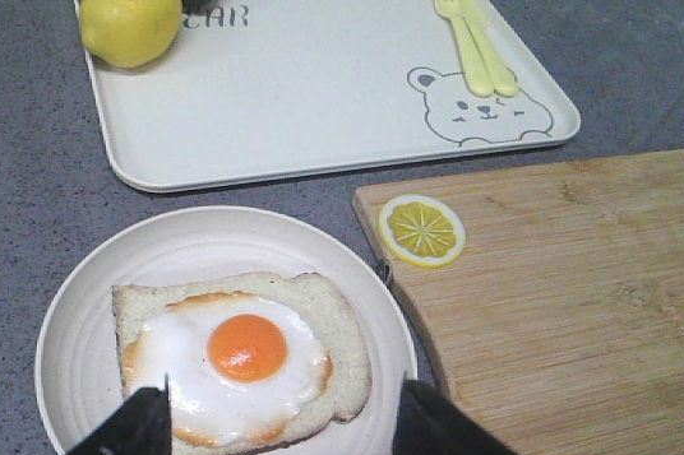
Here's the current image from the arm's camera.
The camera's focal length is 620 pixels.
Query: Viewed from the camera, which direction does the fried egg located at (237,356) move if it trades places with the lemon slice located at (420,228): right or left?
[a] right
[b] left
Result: a
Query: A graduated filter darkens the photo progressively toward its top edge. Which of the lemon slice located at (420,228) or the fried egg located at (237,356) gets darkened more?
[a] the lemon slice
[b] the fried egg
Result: a
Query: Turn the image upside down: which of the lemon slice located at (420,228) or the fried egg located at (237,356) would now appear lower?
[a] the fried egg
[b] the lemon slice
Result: b
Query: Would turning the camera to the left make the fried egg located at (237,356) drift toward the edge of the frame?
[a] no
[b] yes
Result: a
